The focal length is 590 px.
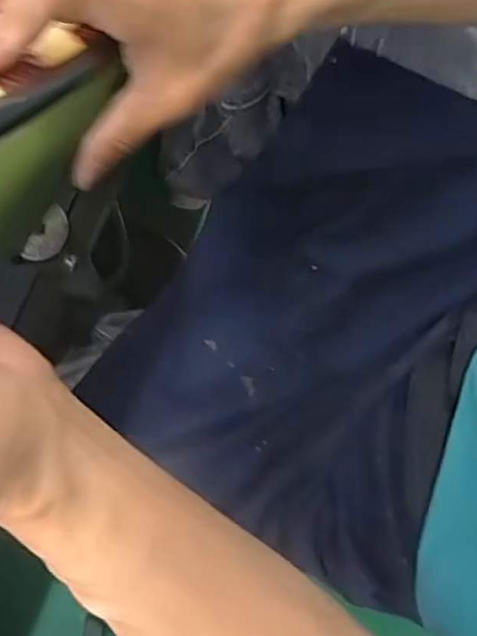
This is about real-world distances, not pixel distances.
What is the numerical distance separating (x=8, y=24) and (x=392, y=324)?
13.19 inches

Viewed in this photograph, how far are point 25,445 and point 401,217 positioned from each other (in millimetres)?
307

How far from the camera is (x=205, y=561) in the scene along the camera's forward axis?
227 mm

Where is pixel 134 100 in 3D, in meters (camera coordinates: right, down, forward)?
(-0.043, -0.092, 0.236)

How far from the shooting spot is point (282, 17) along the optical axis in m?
0.24

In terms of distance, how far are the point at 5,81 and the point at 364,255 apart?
28.7cm

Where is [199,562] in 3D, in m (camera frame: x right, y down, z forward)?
(-0.016, 0.083, 0.225)

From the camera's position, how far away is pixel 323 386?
0.46m

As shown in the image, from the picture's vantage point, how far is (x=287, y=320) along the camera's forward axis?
1.464 ft

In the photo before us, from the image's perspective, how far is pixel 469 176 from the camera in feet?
1.30

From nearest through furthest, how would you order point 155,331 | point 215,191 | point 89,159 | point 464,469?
point 89,159 < point 464,469 < point 155,331 < point 215,191

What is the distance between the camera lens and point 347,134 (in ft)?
1.20

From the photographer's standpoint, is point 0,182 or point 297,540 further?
point 297,540

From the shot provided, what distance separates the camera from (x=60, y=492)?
191mm

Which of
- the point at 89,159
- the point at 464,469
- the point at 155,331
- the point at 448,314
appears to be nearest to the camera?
the point at 89,159

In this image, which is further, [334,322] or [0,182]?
[334,322]

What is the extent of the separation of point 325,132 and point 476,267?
142 millimetres

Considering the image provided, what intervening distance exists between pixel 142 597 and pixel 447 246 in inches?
11.95

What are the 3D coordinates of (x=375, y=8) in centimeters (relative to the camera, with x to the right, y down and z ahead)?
(6.3, -14.3, 26.8)

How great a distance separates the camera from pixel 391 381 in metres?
0.45

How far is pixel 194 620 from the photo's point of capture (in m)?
0.22

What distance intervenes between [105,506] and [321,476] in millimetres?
307

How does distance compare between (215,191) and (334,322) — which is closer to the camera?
(334,322)
